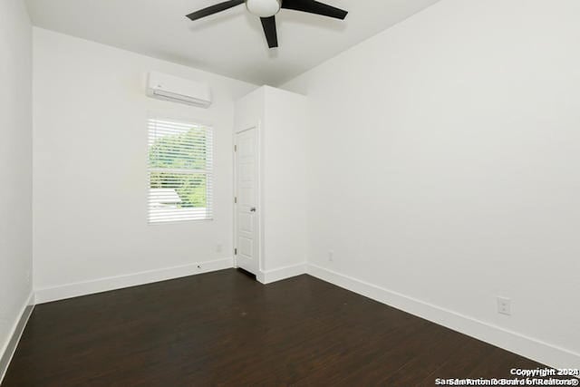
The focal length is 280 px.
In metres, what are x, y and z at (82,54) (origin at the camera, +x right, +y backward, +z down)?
(-2.40, -3.21, -1.60)

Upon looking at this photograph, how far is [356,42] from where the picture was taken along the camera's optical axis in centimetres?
329

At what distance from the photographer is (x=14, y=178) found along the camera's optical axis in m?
2.27

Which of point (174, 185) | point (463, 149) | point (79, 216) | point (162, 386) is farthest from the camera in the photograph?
point (174, 185)

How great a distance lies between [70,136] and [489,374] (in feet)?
14.6

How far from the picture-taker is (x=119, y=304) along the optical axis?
296 centimetres

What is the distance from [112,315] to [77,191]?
4.85 feet

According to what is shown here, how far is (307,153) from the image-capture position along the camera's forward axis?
4.11 meters

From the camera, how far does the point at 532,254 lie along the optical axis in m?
2.06

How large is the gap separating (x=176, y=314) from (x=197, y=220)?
5.07 feet

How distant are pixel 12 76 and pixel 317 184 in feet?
10.5

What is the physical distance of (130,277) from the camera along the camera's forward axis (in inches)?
138

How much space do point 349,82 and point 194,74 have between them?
2.21 m

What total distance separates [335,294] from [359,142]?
1.83 m

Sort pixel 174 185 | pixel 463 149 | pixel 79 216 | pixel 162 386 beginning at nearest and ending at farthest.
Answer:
1. pixel 162 386
2. pixel 463 149
3. pixel 79 216
4. pixel 174 185

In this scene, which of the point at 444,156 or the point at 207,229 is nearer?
the point at 444,156

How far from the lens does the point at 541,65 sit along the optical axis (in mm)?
2023

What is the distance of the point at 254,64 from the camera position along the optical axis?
3.90 m

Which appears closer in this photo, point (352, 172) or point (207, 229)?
point (352, 172)

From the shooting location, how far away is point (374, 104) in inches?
125

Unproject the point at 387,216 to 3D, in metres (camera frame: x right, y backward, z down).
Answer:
(1.06, -3.03, 0.25)

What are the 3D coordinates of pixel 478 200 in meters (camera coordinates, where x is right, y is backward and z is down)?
(1.58, -2.32, 0.06)

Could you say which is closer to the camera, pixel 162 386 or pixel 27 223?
pixel 162 386
